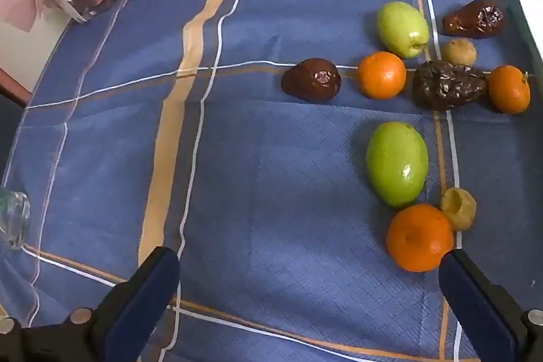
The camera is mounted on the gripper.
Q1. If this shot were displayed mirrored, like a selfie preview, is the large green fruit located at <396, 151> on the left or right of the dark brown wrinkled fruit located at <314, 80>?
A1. left

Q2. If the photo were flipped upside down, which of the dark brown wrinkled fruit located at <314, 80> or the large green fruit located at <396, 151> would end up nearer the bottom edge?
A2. the dark brown wrinkled fruit

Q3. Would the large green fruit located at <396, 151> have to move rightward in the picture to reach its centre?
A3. no

